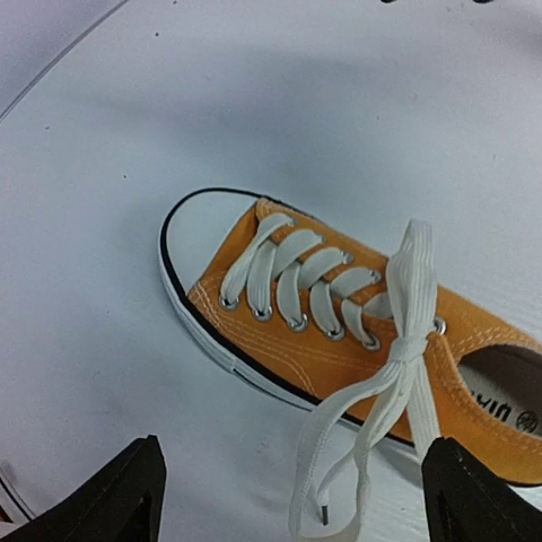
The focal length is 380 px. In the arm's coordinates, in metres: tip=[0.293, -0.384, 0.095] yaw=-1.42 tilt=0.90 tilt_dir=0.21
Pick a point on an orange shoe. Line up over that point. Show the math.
Orange shoe: pixel (281, 296)
Going straight down, the gripper lands at: (314, 449)
Offset right in the picture ≈ -0.011 m
Offset up in the picture ≈ 0.065 m
Picture right, in the arm's axes = (cos(yaw), sin(yaw)) = (cos(-1.42), sin(-1.42)) = (0.150, -0.989)
Picture up, in the arm's axes = (-sin(yaw), cos(yaw)) = (0.989, 0.150)
Move = offset right * picture right + offset up * picture up = -0.011 * (0.150, -0.989) + 0.065 * (0.989, 0.150) = (0.063, 0.021) m
New position = tip + move = (0.293, -0.384) + (0.063, 0.021) = (0.356, -0.363) m
Distance to move = sqrt(0.063^2 + 0.021^2) = 0.066 m
Lined up to begin with (within 0.02 m)? 0.066 >= 0.02, so no
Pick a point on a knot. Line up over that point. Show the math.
Knot: pixel (407, 349)
Going straight down, the gripper lands at: (314, 449)
Offset right in the picture ≈ 0.036 m
Offset up in the picture ≈ 0.035 m
Picture right, in the arm's axes = (cos(yaw), sin(yaw)) = (cos(-1.42), sin(-1.42)) = (0.150, -0.989)
Picture up, in the arm's axes = (-sin(yaw), cos(yaw)) = (0.989, 0.150)
Move = offset right * picture right + offset up * picture up = 0.036 * (0.150, -0.989) + 0.035 * (0.989, 0.150) = (0.040, -0.030) m
New position = tip + move = (0.293, -0.384) + (0.040, -0.030) = (0.333, -0.414) m
Distance to move = sqrt(0.040^2 + (-0.030)^2) = 0.050 m
Lined up to begin with (within 0.02 m)? 0.050 >= 0.02, so no
